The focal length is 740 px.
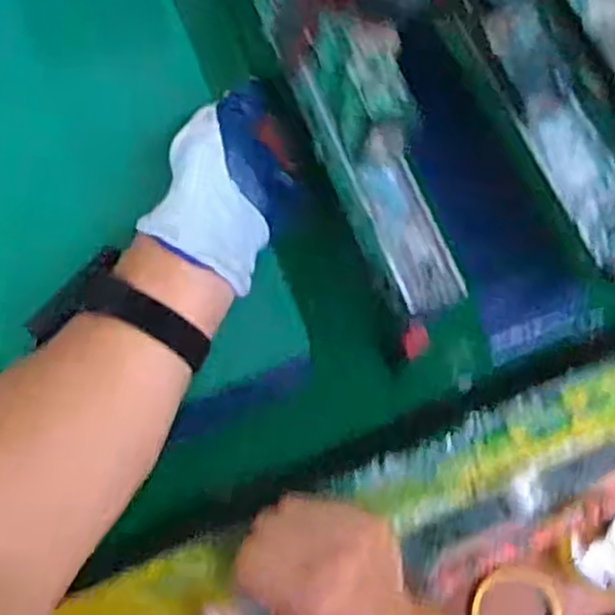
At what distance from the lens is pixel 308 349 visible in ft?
1.713

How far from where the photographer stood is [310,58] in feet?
1.386

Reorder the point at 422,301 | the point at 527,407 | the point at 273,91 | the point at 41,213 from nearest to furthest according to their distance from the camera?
the point at 422,301
the point at 527,407
the point at 273,91
the point at 41,213

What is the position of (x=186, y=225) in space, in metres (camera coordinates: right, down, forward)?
(-0.068, -0.046, 0.438)

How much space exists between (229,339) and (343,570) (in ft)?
0.650

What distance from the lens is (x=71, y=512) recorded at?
1.240ft

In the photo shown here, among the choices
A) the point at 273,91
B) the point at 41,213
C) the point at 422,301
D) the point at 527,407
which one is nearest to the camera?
the point at 422,301

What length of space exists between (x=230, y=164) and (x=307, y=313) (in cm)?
12.2

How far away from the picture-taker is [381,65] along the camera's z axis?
39.2 centimetres

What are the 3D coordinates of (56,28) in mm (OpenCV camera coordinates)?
(-195, -219, 616)

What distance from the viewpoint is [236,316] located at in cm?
52.1

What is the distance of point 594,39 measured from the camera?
0.530 m

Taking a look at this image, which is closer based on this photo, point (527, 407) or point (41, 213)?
point (527, 407)

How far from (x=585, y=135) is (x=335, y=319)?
202 millimetres

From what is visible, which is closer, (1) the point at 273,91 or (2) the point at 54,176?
(1) the point at 273,91

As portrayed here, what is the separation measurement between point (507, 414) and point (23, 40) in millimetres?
469

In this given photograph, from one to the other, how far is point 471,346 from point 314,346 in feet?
0.362

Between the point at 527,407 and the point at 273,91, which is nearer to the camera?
the point at 527,407

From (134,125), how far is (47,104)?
0.218ft

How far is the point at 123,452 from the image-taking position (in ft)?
1.314

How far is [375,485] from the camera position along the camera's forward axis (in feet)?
1.427

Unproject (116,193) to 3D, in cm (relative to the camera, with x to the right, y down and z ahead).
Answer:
(-15.3, -9.2, 62.6)

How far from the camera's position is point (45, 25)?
61.5cm
